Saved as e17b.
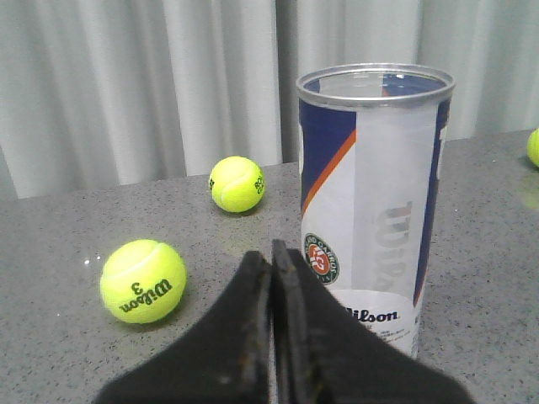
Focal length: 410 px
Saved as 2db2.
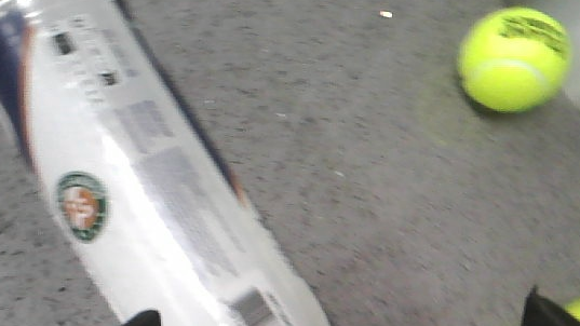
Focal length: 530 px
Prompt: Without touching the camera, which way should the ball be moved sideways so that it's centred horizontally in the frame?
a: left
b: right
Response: a

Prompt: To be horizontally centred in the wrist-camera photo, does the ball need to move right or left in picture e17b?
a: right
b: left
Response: a

